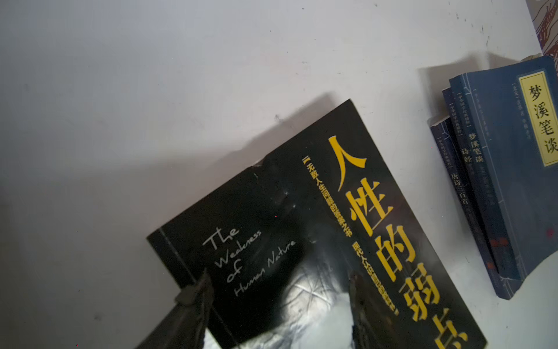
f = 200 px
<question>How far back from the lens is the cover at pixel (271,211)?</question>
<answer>I'd estimate 11 cm.</answer>
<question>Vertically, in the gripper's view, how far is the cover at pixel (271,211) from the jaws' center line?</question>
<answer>The cover at pixel (271,211) is 2 cm up.</answer>
